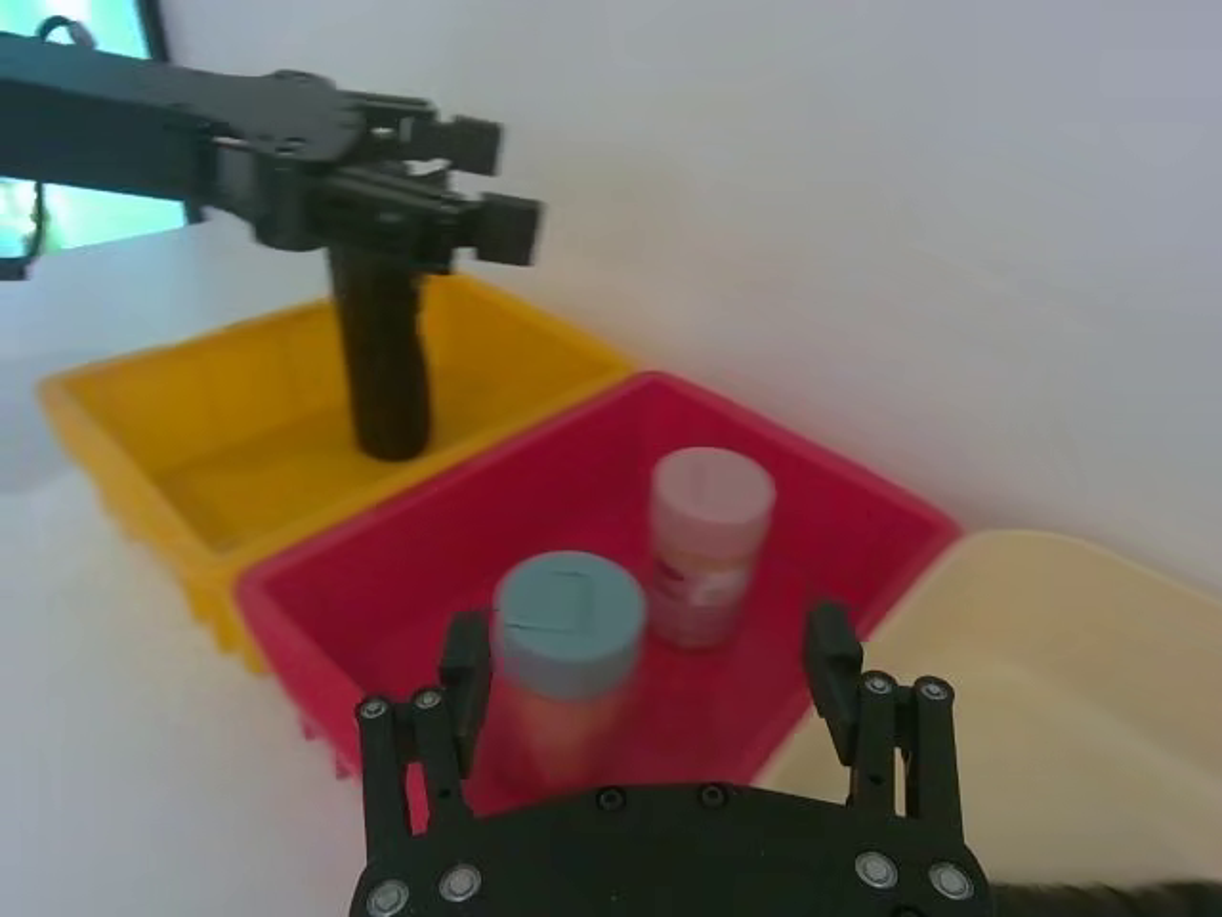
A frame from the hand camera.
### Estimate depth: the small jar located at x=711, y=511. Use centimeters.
29.8 cm

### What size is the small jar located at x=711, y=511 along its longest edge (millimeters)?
88 mm

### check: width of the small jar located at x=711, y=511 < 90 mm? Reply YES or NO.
YES

